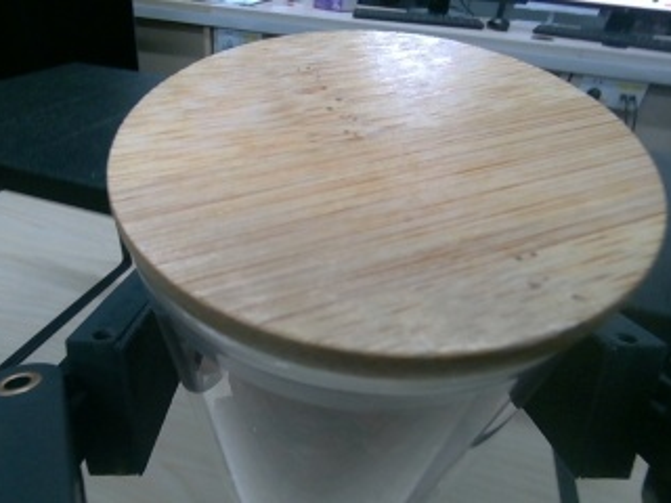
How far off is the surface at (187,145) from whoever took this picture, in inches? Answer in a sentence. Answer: Measured from the camera, the surface at (187,145) is 2.5 inches away.
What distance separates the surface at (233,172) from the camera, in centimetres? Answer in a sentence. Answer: From the lens, the surface at (233,172) is about 6.1 centimetres away.
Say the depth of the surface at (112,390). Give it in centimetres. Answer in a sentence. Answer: The camera sees the surface at (112,390) at a depth of 6.8 centimetres.
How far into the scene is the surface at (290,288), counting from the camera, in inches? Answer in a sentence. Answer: In camera coordinates, the surface at (290,288) has a depth of 1.9 inches.
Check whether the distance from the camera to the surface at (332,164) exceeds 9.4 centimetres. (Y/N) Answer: N
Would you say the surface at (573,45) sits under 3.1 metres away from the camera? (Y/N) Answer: Y
